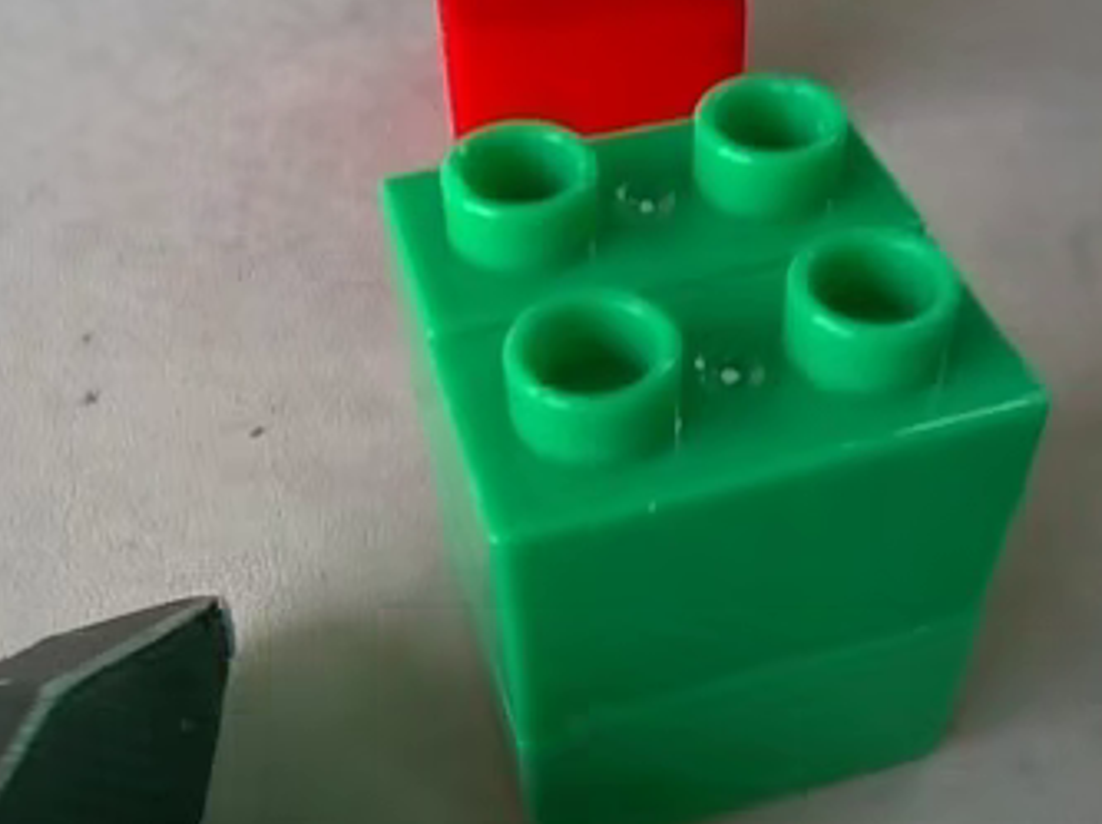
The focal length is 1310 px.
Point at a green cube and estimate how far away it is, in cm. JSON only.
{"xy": [733, 421], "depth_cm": 7.4}
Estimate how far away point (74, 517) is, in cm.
11.2
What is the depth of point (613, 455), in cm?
7.2
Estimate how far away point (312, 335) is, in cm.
12.5
